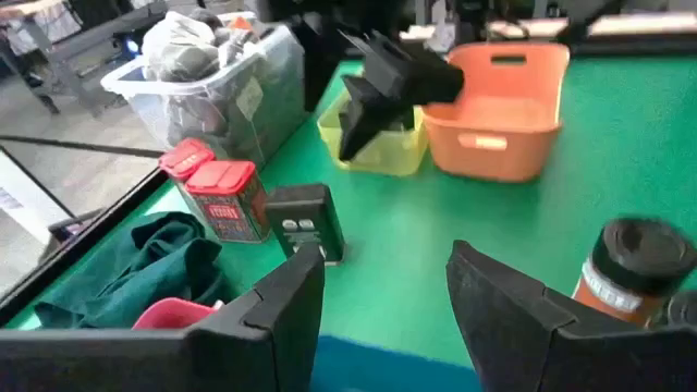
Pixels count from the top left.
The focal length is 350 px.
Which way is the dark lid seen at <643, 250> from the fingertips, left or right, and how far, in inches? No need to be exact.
Right 6 inches

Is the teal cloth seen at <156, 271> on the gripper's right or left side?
Left

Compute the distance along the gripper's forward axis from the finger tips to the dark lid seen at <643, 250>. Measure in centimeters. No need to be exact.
8 centimeters

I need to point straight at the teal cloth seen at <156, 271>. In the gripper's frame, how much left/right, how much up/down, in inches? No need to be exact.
Left 7 inches; down 4 inches

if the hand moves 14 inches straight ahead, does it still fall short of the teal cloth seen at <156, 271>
No

